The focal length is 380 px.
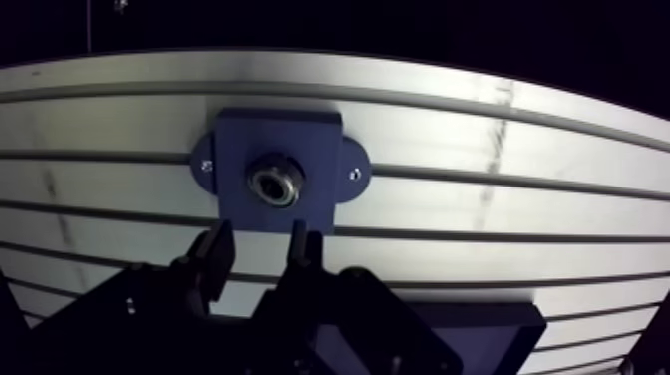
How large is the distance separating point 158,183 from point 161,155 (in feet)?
0.07

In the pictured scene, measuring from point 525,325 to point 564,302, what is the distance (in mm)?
74

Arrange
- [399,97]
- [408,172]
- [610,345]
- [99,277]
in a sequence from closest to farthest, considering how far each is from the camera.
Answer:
[399,97] → [408,172] → [99,277] → [610,345]

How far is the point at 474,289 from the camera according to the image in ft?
1.02

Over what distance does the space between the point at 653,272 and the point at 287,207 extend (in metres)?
0.41

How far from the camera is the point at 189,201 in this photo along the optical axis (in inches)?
10.40

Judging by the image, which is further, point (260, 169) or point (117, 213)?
point (117, 213)

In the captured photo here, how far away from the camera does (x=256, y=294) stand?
12.03 inches

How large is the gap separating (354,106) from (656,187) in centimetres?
29.9

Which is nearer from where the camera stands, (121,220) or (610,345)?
(121,220)

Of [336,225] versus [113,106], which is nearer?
[113,106]

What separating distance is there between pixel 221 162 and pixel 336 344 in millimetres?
194

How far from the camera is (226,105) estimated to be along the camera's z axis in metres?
0.23

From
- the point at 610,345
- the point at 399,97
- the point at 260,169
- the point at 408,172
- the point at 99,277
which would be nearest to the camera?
the point at 260,169

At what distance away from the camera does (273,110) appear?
0.757ft

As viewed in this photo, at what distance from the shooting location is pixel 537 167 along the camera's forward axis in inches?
10.03

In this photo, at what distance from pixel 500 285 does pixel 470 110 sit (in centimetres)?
16.5

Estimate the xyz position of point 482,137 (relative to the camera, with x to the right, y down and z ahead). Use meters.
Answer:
(0.103, -0.042, 0.245)

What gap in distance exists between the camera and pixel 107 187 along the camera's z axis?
25.7cm

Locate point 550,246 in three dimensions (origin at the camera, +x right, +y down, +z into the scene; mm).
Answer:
(191, 43, 291)

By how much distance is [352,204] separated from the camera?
268 millimetres

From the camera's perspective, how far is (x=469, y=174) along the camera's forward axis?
0.26 meters

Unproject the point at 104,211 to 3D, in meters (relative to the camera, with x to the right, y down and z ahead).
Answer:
(-0.185, 0.011, 0.272)
